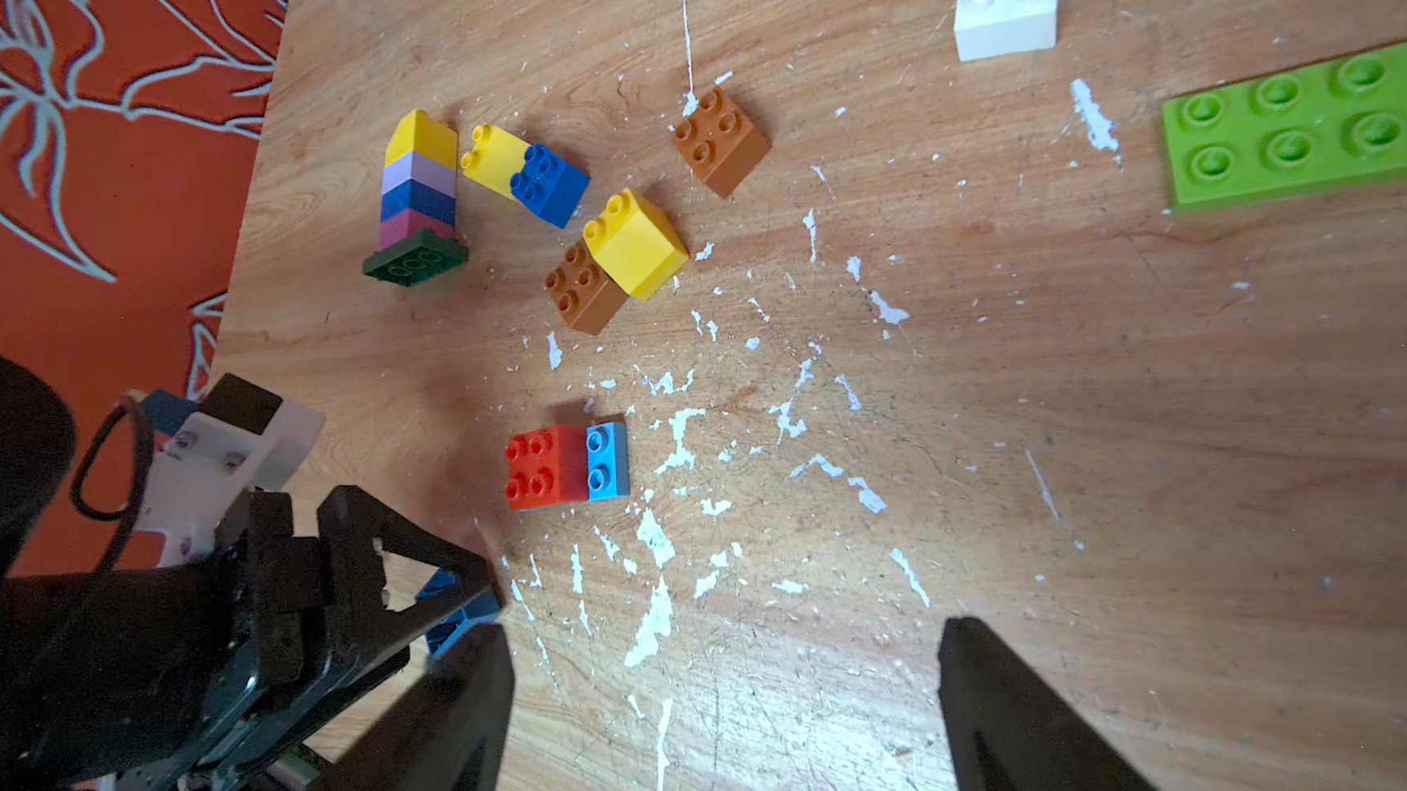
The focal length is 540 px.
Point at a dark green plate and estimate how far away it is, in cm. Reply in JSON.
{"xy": [419, 260], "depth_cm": 34.5}
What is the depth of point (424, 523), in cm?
32.1
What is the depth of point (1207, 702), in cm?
14.4
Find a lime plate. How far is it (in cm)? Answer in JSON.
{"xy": [1339, 119], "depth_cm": 14.6}
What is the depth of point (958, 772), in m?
0.093
